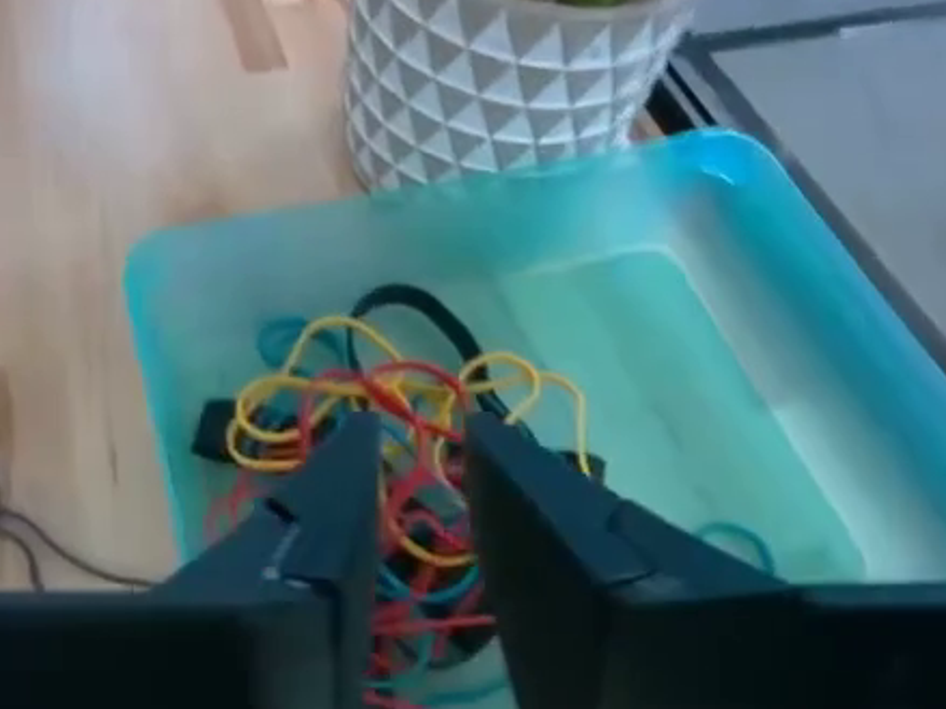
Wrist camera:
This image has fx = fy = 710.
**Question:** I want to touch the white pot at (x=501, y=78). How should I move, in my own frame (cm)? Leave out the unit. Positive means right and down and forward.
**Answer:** (3.3, -5.2, 15.9)

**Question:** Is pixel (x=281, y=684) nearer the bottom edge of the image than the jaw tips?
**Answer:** yes

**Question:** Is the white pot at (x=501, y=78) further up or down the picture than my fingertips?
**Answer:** up

